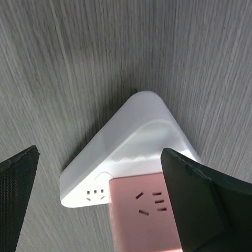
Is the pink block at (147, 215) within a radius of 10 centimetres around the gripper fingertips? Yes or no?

Yes

